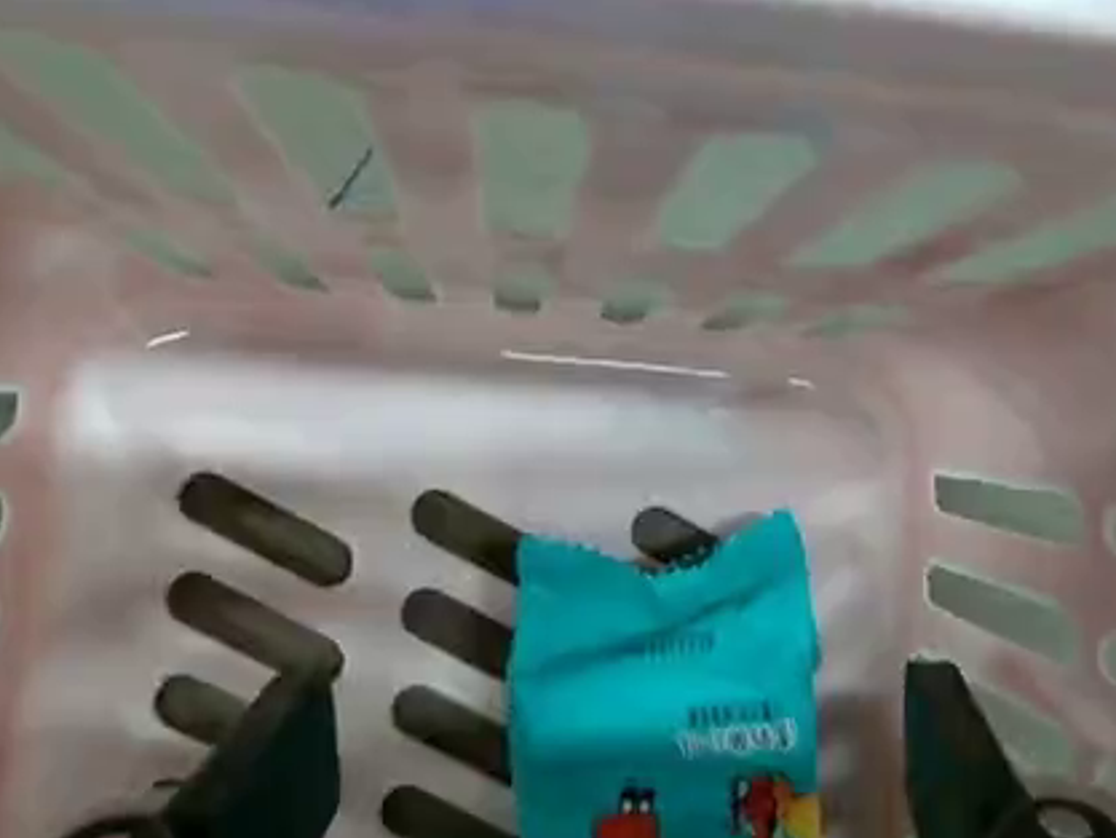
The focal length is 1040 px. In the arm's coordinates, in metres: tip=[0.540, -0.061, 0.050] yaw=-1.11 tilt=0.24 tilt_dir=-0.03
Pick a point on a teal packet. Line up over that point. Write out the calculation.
Teal packet: at (665, 734)
Going straight down, the gripper lands at: (624, 657)
Error right in the image ~ 0.006 m
Error up in the image ~ -0.012 m
Image right, in the arm's axes = (cos(yaw), sin(yaw)) = (cos(-1.11), sin(-1.11)) = (0.445, -0.896)
Image up, in the arm's axes = (-sin(yaw), cos(yaw)) = (0.896, 0.445)
Move = error right * image right + error up * image up = 0.006 * (0.445, -0.896) + (-0.012) * (0.896, 0.445) = (-0.008, -0.011) m
Target = tip + move = (0.540, -0.061) + (-0.008, -0.011) = (0.532, -0.072) m
Distance to move = sqrt((-0.008)**2 + (-0.011)**2) = 0.014 m
Lined up before the move (within 0.02 m)? 0.014 < 0.02, so yes
